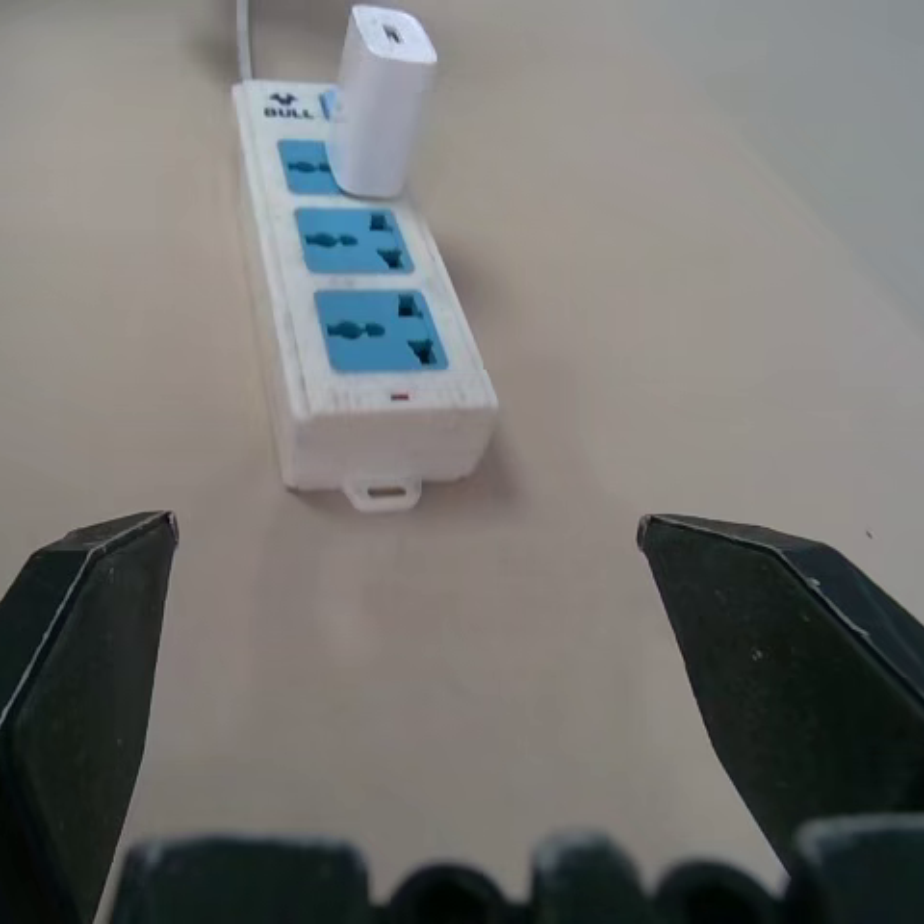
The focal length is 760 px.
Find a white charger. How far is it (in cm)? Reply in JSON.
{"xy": [387, 66], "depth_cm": 21.4}
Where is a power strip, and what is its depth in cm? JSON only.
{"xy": [380, 389], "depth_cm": 19.1}
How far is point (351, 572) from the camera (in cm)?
20.0
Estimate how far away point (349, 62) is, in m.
0.226
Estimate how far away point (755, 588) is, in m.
0.078
